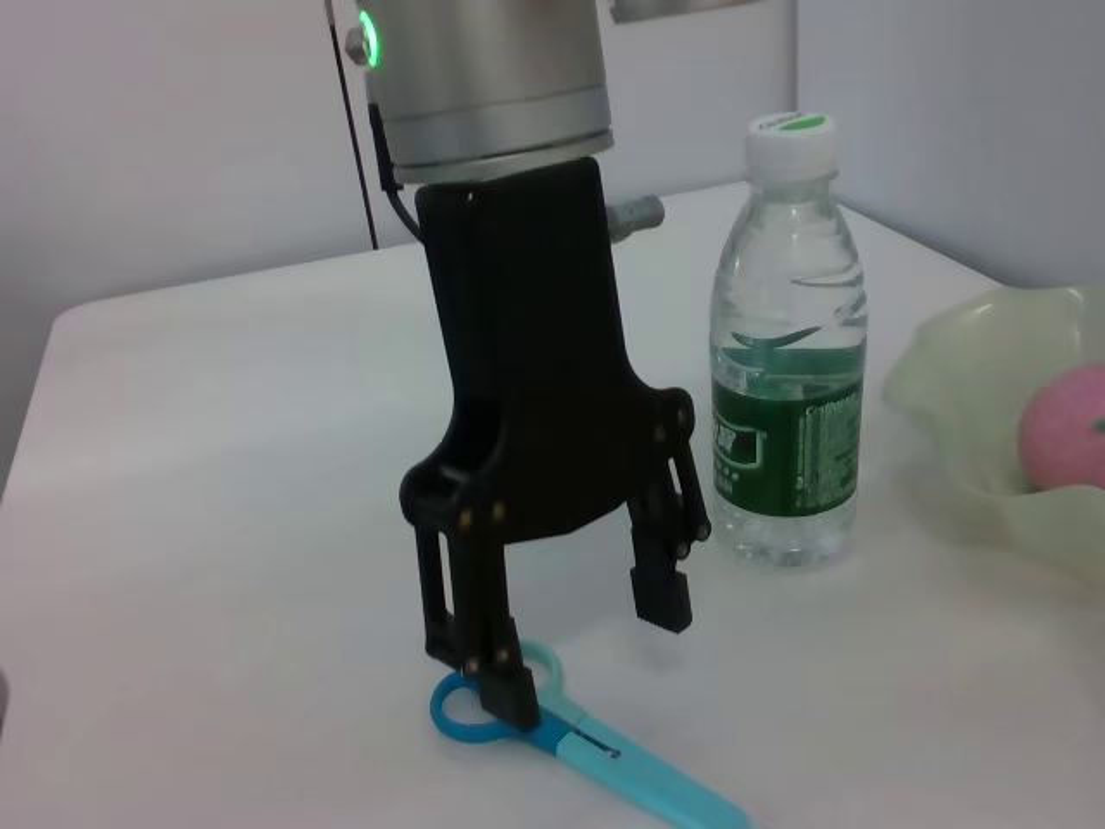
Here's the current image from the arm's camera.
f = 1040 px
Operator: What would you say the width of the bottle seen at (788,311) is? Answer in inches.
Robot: Somewhere near 2.2 inches.
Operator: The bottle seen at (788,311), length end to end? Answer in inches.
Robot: About 7.0 inches.
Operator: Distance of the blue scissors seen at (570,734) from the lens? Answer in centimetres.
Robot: Its depth is about 35.4 centimetres.
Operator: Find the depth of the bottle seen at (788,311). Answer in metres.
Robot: I'd say 0.383 metres.
